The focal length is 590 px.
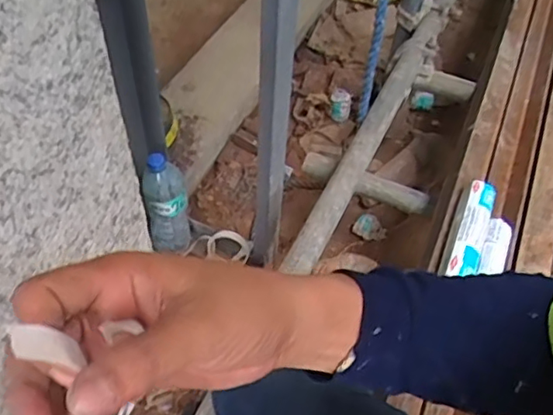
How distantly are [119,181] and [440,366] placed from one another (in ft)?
2.077

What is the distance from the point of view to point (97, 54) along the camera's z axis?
707 millimetres

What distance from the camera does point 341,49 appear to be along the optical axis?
1.806m

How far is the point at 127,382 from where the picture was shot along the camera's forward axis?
226 mm

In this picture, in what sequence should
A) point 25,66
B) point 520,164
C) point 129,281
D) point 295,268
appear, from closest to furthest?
point 129,281 → point 25,66 → point 295,268 → point 520,164

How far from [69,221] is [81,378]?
0.608 m

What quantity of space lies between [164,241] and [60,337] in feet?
3.138

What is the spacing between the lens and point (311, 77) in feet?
5.684

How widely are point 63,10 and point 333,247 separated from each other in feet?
2.949

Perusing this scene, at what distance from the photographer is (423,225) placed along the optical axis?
4.489 feet

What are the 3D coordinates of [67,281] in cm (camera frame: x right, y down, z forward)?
(-8.9, 3.2, 25.1)

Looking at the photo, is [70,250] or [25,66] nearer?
[25,66]

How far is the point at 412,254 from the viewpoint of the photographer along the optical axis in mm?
1364

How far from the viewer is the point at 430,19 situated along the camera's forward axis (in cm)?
133.8

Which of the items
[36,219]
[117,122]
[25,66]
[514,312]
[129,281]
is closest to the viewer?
[129,281]

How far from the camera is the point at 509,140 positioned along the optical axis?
3.725 feet

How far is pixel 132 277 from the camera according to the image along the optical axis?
26.5cm

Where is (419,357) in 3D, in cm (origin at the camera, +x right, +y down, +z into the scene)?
(8.6, 9.0, 35.4)

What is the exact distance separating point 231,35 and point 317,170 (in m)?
0.592

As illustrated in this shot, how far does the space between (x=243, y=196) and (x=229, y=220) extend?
72mm

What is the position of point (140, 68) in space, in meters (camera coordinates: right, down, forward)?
(-0.222, -0.227, 0.961)

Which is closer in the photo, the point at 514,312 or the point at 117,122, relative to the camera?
the point at 514,312

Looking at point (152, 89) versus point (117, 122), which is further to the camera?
point (152, 89)
